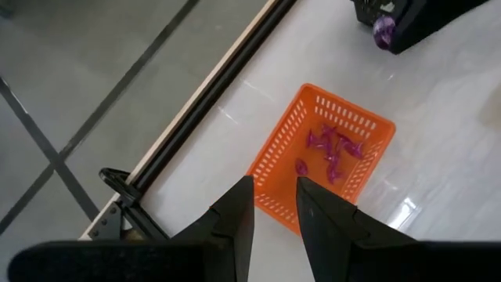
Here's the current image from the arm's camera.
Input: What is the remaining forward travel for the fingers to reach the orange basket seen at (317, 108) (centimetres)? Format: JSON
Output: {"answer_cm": 22.7}
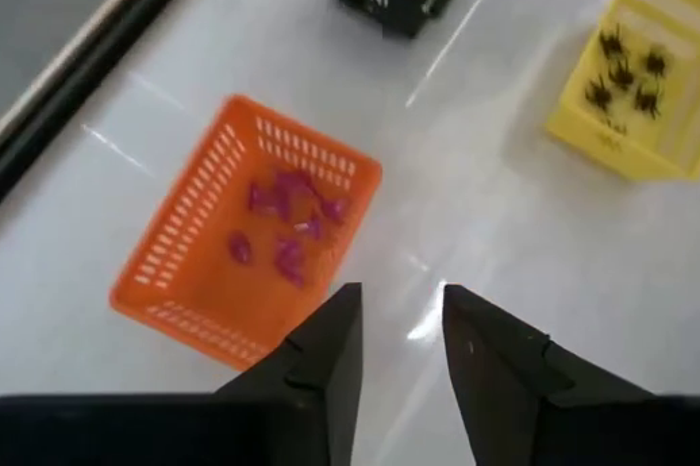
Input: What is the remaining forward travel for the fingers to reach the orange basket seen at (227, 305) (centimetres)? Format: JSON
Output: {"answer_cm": 17.6}
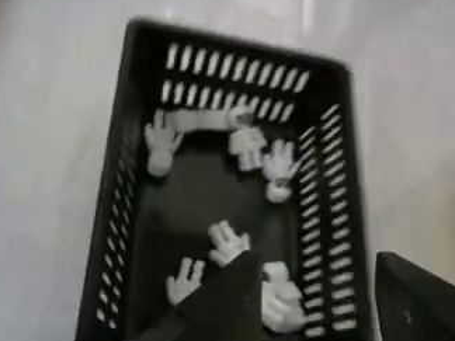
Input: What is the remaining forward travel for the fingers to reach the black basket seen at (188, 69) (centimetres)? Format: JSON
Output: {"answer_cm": 14.4}
